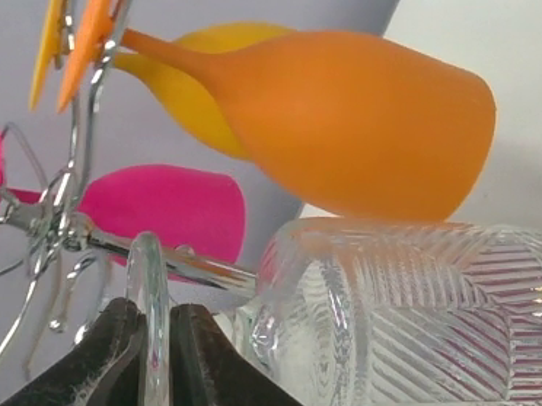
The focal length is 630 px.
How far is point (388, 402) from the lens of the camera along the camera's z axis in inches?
5.94

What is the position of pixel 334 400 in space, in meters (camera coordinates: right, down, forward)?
(0.015, 0.047, 0.150)

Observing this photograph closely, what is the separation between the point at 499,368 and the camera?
16.1 centimetres

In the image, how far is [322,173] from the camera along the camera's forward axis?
269 mm

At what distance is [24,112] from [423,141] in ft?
1.346

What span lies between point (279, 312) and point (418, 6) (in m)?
0.535

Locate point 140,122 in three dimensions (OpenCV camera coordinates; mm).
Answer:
(-130, -79, 615)

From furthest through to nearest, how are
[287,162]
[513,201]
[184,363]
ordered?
[513,201]
[287,162]
[184,363]

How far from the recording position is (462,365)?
158 millimetres

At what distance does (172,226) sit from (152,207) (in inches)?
0.71

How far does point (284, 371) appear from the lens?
157mm

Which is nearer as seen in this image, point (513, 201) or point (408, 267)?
point (408, 267)

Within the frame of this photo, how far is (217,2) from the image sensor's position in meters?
0.619

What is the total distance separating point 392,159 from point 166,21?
1.291ft

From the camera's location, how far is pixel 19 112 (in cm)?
55.6

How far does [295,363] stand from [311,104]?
0.131 meters

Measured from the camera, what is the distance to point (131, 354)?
10.6 cm

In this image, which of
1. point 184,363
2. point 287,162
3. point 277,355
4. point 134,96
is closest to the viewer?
point 184,363

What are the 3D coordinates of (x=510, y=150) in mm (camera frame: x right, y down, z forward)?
(174, -38, 503)

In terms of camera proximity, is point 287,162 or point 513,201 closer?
point 287,162

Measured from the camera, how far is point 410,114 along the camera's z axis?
0.270 meters

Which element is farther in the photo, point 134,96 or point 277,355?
point 134,96

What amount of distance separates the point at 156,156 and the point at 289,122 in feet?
1.285
